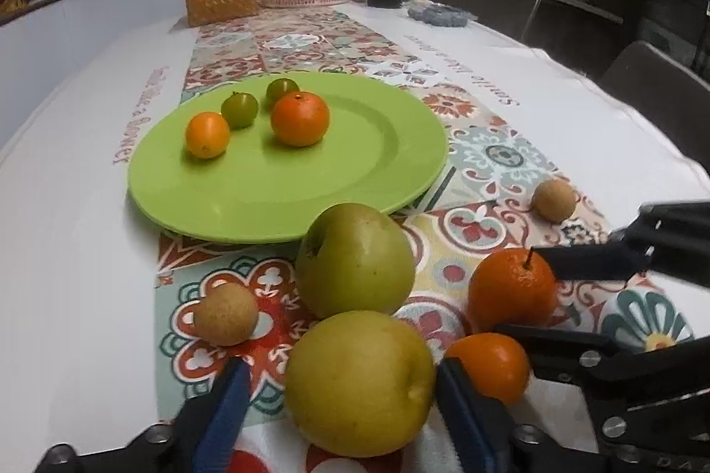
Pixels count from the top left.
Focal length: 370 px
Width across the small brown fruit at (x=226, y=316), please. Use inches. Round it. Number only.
1
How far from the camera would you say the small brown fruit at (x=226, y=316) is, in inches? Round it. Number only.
5
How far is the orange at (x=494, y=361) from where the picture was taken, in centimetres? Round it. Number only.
12
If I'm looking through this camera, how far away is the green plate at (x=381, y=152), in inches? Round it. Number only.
9
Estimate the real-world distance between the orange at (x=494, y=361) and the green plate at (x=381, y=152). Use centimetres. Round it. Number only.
17
